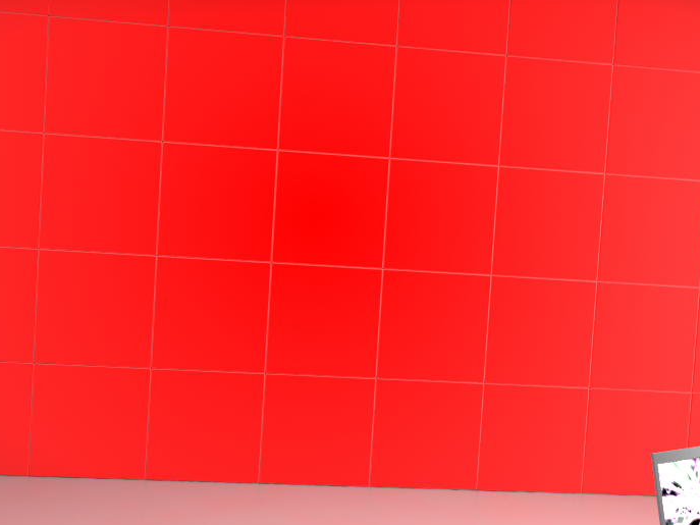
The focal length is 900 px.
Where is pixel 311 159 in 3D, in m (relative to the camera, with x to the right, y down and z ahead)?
(-0.17, -0.46, 4.05)

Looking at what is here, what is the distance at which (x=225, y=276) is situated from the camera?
13.3 feet

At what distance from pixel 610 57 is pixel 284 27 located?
1.48 meters

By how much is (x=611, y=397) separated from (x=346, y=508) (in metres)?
1.35

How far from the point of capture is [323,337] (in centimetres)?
409

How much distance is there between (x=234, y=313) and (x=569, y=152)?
1.68 m

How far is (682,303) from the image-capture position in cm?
415

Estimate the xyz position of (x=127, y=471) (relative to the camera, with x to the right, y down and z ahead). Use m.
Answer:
(-0.98, 0.93, 4.08)

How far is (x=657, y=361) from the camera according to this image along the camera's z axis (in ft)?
13.6

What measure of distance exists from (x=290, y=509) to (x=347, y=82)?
1860 millimetres

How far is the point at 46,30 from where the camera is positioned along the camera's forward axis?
13.1 feet

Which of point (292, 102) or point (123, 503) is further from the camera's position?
point (292, 102)

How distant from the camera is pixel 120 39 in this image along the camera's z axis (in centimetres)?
399

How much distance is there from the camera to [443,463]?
4138 millimetres

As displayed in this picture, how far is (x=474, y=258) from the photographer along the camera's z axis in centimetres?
410

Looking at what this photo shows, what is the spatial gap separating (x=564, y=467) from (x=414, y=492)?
725mm

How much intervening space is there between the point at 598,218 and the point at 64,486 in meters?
2.64

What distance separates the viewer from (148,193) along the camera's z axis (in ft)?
13.2

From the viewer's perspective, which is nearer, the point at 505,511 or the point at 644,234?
the point at 505,511

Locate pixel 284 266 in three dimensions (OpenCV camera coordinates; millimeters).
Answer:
(-289, 18, 4068)
